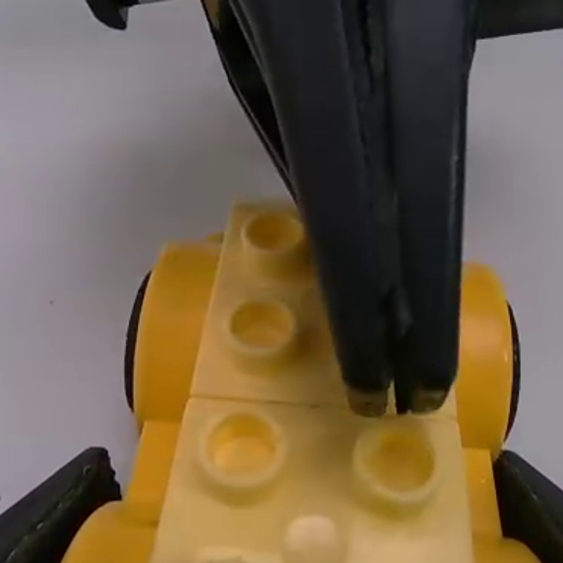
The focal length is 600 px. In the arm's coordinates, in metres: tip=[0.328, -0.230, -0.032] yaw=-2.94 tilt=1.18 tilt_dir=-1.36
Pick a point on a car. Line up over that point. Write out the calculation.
Car: pixel (311, 454)
Spot straight below the gripper: (293, 484)
Gap right in the picture ≈ 0.002 m
Gap up in the picture ≈ -0.010 m, ignoring height (the point only appears above the landing spot because of the viewpoint)
Picture right, in the arm's axes = (cos(yaw), sin(yaw)) = (cos(-2.94), sin(-2.94)) = (-0.980, -0.200)
Picture up, in the arm's axes = (-sin(yaw), cos(yaw)) = (0.200, -0.980)
Move = gap right × picture right + gap up × picture up = 0.002 × (-0.980, -0.200) + (-0.010) × (0.200, -0.980) = (-0.004, 0.009) m
Goal = tip + move = (0.328, -0.230) + (-0.004, 0.009) = (0.324, -0.221) m
Length of the move = √((-0.004)² + 0.009²) = 0.010 m
Lined up before moving (within 0.02 m)? 0.010 < 0.02, so yes
